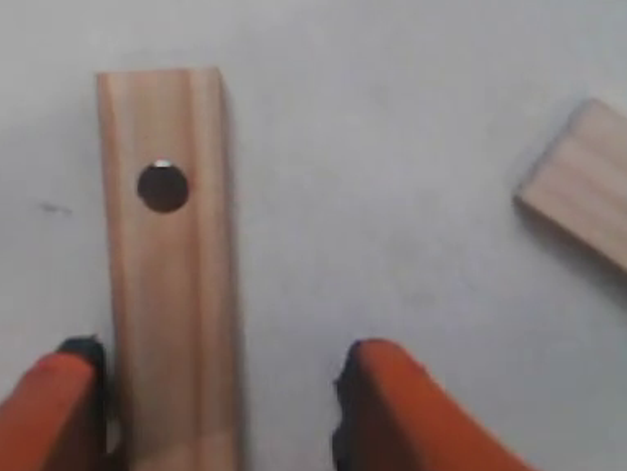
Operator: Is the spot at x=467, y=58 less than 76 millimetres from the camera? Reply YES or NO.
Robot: NO
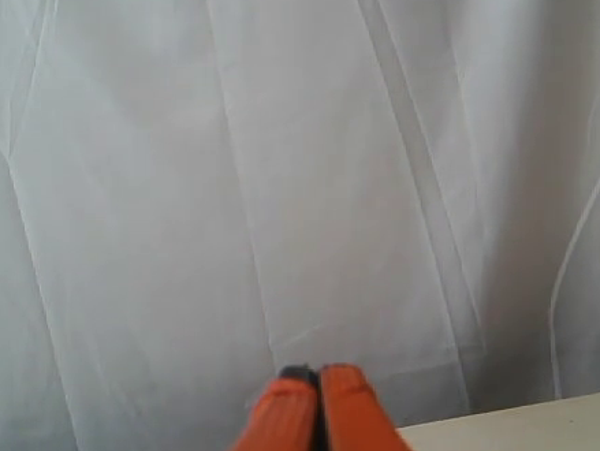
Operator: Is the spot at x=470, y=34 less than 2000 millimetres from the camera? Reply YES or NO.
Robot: YES
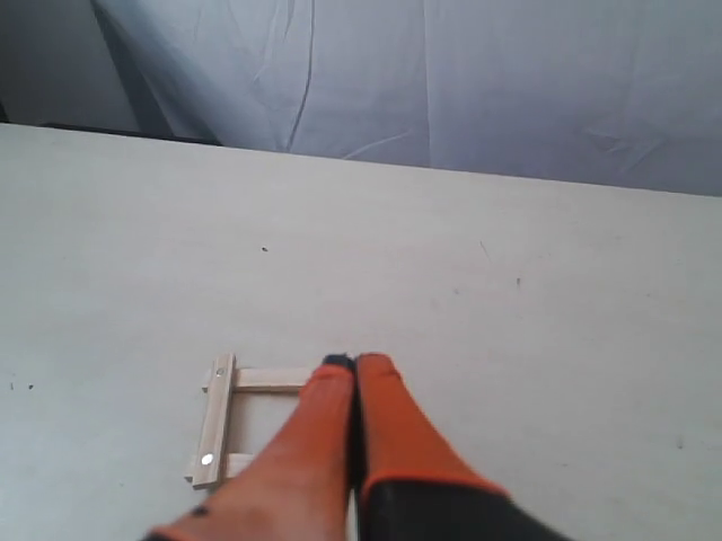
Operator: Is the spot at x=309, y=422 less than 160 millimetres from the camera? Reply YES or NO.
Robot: YES
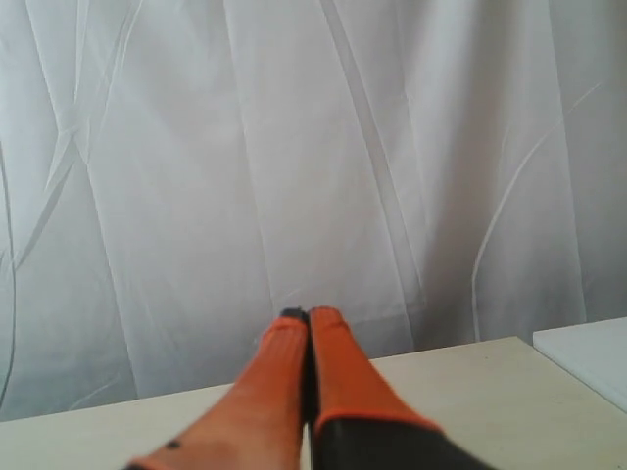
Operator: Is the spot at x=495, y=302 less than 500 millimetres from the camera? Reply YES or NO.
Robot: NO
